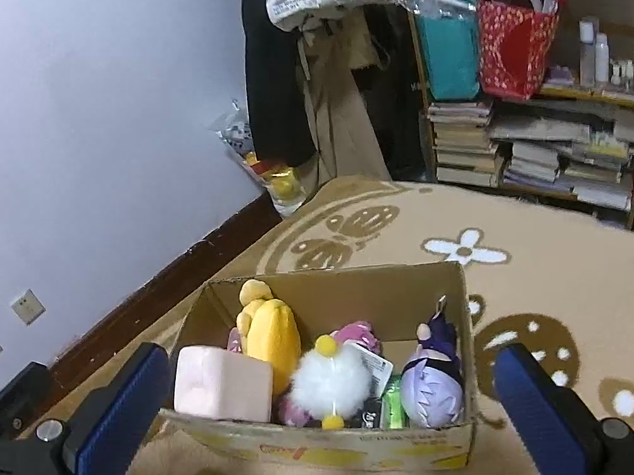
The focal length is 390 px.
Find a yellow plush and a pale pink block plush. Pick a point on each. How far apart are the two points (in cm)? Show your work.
Yellow plush: at (268, 329), depth ≈ 31.7 cm
Pale pink block plush: at (219, 384), depth ≈ 24.5 cm
Difference across the image ≈ 3.3 cm
Depth difference = 31.7 − 24.5 = 7.2 cm
Total distance = √(difference across the image² + depth difference²) = √(3.3² + 7.2²) = 7.9 cm
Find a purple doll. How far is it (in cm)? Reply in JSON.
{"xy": [433, 372], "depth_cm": 28.1}
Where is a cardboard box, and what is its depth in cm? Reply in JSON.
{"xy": [395, 298], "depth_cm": 34.5}
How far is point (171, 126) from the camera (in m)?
1.146
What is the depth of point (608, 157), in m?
0.896
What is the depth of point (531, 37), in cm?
77.6
